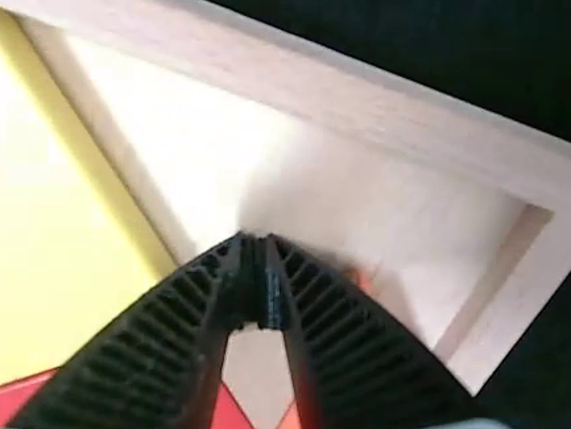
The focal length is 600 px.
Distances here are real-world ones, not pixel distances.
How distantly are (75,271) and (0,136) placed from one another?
0.100ft

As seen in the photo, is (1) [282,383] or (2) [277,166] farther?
(1) [282,383]

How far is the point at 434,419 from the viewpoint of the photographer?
0.085 m

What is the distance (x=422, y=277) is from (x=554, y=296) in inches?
1.11

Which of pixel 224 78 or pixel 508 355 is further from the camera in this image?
pixel 508 355

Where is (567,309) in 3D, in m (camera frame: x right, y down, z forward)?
(0.060, 0.020, 0.130)

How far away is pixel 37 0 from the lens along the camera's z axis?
94mm

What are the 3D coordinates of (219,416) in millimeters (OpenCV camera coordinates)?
(-15, 47, 144)

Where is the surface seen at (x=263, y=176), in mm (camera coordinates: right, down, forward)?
(-4, -7, 117)

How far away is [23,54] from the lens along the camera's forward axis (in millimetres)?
102

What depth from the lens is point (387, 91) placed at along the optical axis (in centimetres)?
9.9

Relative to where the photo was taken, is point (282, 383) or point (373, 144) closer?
point (373, 144)

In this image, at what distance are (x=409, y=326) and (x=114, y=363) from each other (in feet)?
0.220

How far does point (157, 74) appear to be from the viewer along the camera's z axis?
0.106 meters

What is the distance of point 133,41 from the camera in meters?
0.097

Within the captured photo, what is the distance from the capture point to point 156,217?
0.123m

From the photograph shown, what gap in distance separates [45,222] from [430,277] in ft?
0.257

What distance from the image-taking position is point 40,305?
0.417 feet

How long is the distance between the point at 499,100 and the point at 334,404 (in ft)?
0.196

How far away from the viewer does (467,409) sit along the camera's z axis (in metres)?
0.086

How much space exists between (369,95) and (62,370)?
0.065 meters
